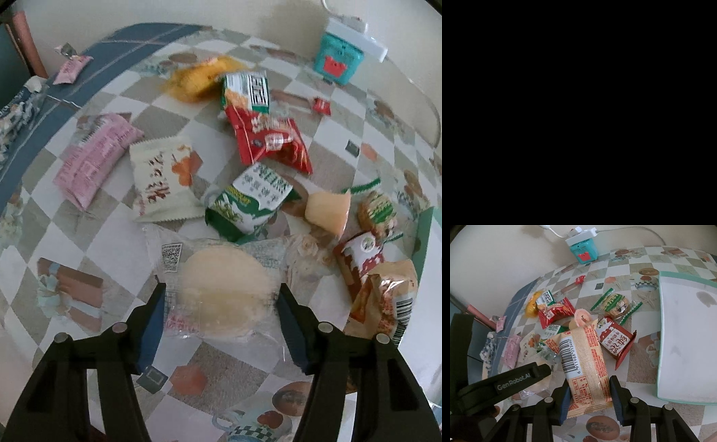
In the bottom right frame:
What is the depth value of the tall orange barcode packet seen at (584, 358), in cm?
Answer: 10.4 cm.
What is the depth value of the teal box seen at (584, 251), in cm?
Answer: Around 34.1 cm.
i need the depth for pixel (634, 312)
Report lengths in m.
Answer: I'd say 0.192 m.
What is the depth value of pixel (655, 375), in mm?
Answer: Depth: 130 mm.
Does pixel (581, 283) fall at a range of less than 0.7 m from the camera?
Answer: yes
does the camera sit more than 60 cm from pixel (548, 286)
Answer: no
